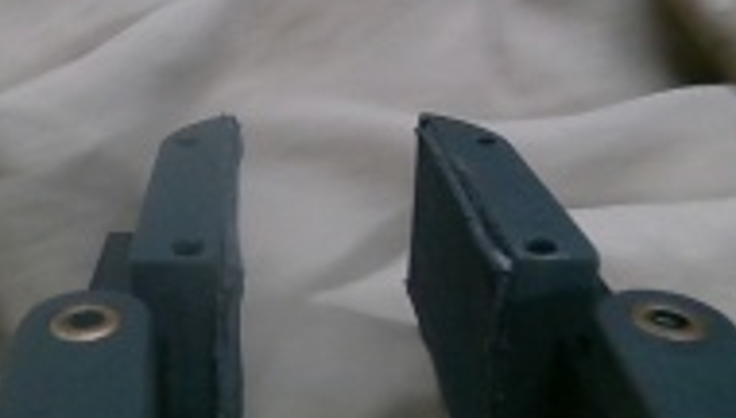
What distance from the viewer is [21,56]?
0.494 feet

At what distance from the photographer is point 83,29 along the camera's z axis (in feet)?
0.526

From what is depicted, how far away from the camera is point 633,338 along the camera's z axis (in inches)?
2.91

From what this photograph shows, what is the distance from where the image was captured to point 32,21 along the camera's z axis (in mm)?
155

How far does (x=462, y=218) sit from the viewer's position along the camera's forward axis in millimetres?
89

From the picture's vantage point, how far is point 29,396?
0.062 meters

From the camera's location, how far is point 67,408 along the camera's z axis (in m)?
0.061

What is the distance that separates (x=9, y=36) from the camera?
0.151 m
